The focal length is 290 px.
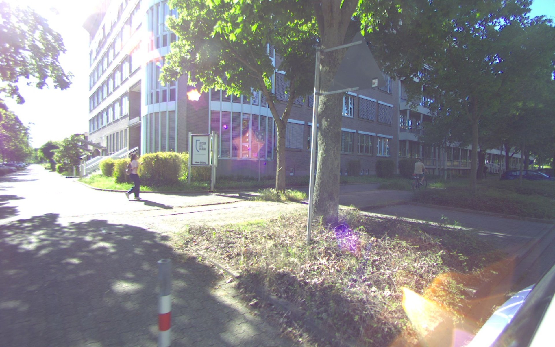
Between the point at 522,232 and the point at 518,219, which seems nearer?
the point at 522,232

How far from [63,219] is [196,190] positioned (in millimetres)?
5897

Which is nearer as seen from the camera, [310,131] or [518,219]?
[518,219]

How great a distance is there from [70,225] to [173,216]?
2.05m

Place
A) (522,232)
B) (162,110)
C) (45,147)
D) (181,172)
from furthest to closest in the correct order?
(45,147), (162,110), (181,172), (522,232)

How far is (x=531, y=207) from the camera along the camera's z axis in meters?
8.92

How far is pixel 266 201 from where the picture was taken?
9.67 m

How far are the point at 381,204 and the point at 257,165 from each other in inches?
426

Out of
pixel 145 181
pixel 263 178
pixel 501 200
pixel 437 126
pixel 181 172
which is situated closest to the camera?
pixel 501 200

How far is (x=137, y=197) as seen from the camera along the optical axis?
400 inches

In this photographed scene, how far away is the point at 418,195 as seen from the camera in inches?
455

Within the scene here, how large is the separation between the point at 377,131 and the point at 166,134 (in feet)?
73.7

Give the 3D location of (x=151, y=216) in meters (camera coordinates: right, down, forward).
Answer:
(-2.91, 1.06, 6.82)

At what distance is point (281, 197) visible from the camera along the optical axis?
10099 millimetres

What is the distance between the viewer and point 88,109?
48342mm

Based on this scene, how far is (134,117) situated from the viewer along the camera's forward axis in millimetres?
25894

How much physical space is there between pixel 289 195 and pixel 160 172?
6.21 metres

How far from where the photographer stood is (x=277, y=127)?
22.1 m

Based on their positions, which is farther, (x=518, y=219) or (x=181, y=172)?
(x=181, y=172)

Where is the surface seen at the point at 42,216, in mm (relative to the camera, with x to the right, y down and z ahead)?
(-5320, 1026, 6601)

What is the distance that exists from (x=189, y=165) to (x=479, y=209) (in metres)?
11.3

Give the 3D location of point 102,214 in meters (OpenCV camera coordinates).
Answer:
(-4.22, 1.05, 7.07)

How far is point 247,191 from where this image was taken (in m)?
12.6
